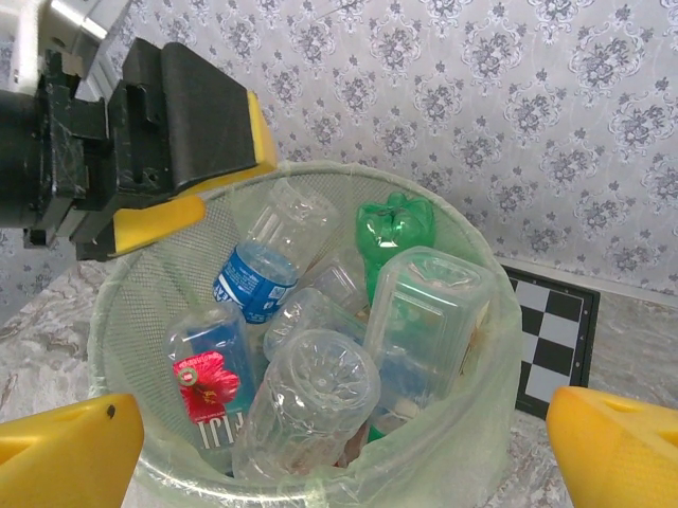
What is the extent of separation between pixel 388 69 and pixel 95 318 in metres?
0.45

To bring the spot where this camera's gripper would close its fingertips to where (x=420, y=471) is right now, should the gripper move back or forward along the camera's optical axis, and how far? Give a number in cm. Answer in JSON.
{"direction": "forward", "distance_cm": 9.3}

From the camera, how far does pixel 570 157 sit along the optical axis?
0.52 meters

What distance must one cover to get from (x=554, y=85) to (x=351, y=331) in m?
0.38

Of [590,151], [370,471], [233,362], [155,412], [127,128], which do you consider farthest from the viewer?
[590,151]

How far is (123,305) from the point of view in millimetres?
286

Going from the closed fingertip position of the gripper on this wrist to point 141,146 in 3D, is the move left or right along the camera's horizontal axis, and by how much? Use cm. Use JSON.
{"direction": "left", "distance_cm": 7.5}

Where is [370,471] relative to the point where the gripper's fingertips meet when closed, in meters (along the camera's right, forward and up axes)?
(0.012, 0.089, -0.061)

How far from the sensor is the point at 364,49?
1.736 feet

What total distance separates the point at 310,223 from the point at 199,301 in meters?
0.13

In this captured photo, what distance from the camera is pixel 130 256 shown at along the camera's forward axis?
299 millimetres

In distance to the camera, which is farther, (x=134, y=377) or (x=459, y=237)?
(x=459, y=237)

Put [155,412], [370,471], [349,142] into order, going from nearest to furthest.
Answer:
[370,471] → [155,412] → [349,142]

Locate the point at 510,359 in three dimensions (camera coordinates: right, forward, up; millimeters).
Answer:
(90, 219, -56)

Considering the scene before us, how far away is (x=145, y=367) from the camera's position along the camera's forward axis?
282mm

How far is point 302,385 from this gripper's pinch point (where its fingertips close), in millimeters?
129

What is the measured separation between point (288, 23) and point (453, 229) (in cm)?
41.0

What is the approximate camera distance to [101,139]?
0.15 meters

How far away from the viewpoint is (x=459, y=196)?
2.051ft

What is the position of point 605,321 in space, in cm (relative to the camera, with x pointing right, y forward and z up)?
(35.5, 54.9, -8.9)

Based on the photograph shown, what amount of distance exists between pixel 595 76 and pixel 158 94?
0.47 meters

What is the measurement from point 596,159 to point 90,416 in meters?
0.58

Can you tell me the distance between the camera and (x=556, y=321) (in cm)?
50.9

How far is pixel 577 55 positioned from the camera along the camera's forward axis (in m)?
0.44

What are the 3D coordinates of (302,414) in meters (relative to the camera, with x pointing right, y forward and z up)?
(-0.020, 0.212, -0.082)

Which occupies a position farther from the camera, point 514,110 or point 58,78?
point 514,110

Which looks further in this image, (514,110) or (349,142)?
(349,142)
